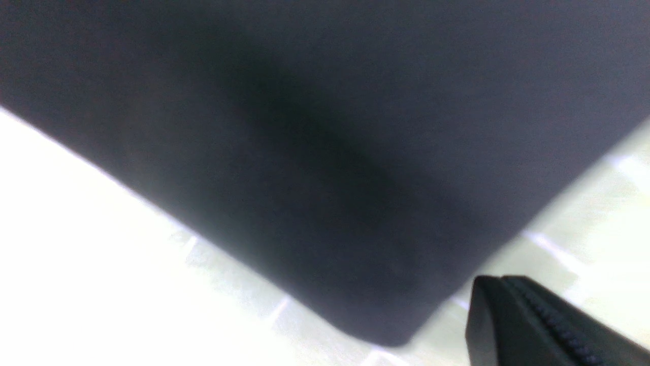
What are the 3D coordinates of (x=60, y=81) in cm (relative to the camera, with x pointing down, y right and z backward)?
(-4.2, -10.5, -17.8)

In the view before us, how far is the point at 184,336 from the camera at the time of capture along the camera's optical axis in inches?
8.54

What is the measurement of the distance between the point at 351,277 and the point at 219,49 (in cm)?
10.6

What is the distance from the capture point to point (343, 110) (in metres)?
0.173

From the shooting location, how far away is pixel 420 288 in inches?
7.79

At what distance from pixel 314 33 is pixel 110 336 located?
0.555ft

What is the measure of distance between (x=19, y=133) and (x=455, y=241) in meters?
0.185

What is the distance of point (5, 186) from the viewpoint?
0.199 meters

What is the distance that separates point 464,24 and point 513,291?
9.6 cm

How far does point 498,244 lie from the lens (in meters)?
0.187

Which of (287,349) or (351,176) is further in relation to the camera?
(287,349)

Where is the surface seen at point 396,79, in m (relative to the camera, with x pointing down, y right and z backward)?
(-0.041, 0.023, -0.167)

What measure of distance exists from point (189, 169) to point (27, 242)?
0.291 ft

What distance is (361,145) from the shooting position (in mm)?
178

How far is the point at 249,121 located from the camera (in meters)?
0.178

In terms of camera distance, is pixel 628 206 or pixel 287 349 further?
pixel 287 349

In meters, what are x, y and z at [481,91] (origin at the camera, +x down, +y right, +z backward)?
(-0.036, 0.053, -0.165)

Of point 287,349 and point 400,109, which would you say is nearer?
point 400,109

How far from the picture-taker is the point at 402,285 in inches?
7.78

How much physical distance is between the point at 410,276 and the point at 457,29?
100 millimetres

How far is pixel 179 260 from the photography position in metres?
0.204
